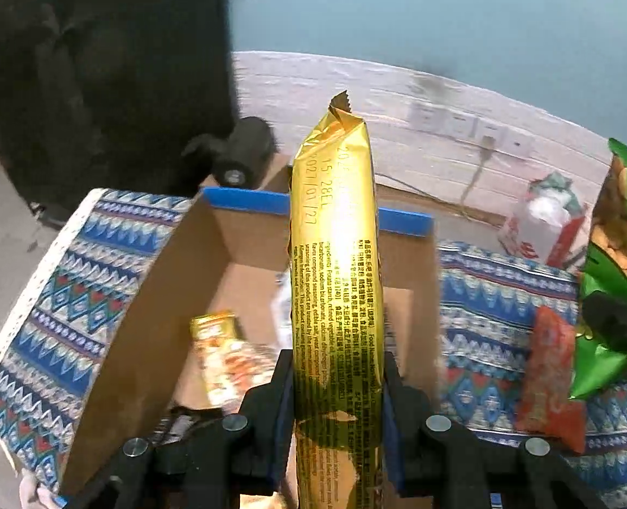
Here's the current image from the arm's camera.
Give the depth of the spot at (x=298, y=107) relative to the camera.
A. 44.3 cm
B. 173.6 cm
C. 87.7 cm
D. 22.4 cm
C.
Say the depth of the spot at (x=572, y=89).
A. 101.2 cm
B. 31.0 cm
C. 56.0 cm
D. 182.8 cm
C.
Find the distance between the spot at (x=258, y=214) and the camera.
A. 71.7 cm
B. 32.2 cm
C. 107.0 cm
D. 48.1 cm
B.
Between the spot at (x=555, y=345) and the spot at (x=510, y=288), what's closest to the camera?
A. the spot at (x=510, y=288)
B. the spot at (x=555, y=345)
B.
